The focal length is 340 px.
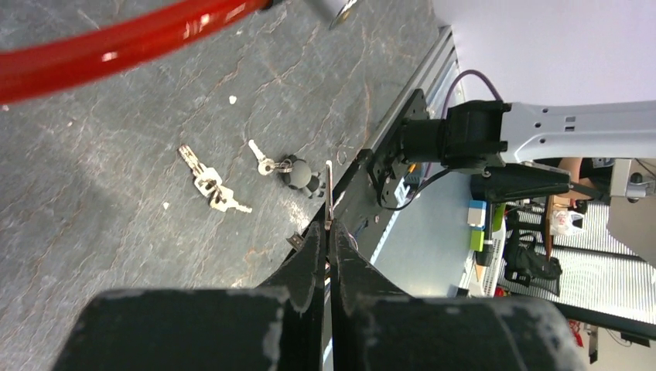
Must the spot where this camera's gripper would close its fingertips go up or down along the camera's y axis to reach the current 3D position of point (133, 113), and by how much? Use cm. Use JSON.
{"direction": "up", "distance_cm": 6.5}

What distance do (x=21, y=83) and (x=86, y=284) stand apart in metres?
0.162

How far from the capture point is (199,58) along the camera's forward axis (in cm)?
24.4

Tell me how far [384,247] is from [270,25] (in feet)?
1.072

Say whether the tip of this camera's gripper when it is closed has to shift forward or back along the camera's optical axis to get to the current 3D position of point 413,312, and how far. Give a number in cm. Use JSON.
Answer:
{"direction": "back", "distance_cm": 11.7}

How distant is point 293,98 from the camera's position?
1.062ft

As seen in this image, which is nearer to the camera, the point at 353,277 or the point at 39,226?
the point at 353,277

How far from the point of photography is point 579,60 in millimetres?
589

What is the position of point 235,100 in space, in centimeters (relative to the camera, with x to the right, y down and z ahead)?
(-8.0, -7.0, 27.2)

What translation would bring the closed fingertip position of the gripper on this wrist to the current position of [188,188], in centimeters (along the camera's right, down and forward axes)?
(-10.4, -1.7, 9.5)

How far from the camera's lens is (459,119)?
0.417 m

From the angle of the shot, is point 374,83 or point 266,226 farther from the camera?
point 374,83

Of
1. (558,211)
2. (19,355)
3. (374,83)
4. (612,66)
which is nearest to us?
(19,355)

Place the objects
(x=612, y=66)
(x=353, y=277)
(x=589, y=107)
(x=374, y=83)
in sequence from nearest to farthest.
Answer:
(x=353, y=277)
(x=589, y=107)
(x=374, y=83)
(x=612, y=66)

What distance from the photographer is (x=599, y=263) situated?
3596 millimetres

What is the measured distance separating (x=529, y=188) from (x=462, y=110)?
17.81 inches

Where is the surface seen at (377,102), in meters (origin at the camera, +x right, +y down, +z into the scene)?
(0.058, -0.114, 0.450)

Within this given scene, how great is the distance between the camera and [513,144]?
0.377 meters

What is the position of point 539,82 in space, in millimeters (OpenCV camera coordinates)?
(400, -204, 645)

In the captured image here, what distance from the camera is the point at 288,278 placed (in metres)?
0.084

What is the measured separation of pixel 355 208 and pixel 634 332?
3.851 meters

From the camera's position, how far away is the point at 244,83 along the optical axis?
0.910 feet

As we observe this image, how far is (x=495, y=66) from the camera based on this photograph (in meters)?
0.665

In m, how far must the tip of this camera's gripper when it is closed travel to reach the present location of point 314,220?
0.219

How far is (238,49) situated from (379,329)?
282mm

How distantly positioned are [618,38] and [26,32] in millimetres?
740
